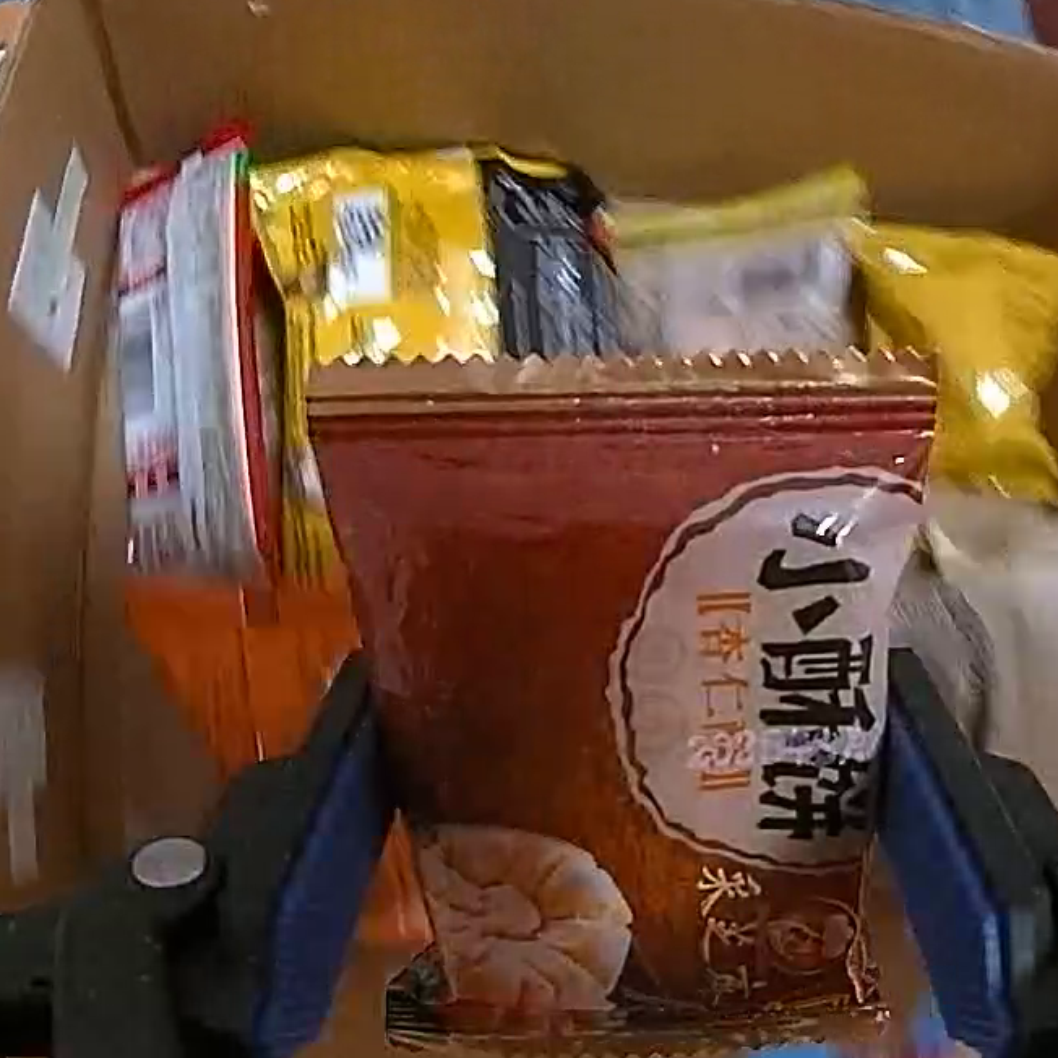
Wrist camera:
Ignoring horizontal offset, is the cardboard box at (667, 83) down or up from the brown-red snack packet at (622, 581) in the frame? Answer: Up.
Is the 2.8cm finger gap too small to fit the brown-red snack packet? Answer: Yep.
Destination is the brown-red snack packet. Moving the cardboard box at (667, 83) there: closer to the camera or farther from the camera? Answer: Closer.
